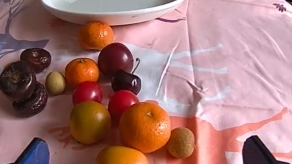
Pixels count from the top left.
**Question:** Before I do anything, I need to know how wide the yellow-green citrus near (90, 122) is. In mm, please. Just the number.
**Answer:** 36

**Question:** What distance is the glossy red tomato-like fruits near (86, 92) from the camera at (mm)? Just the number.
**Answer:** 214

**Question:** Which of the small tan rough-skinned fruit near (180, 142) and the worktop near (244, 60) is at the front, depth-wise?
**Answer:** small tan rough-skinned fruit

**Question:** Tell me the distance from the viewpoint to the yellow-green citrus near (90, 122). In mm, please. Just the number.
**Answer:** 181

